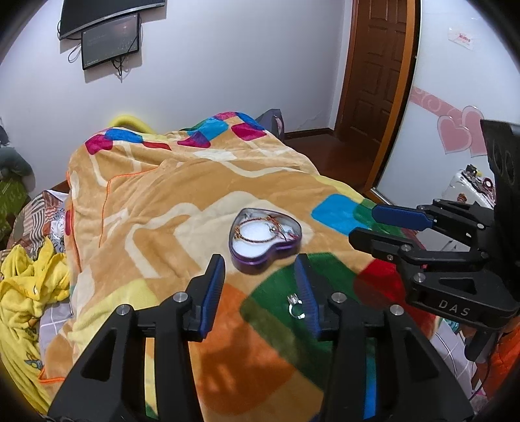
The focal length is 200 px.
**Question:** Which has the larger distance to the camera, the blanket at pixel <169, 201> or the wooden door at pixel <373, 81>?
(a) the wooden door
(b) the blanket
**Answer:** a

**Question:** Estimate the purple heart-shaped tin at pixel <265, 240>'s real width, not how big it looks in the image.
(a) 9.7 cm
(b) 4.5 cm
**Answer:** a

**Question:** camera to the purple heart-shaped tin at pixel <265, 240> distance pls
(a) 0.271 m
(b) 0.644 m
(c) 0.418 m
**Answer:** a

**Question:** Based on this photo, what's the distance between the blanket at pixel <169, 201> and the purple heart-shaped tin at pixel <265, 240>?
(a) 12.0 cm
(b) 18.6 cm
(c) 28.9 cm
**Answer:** b

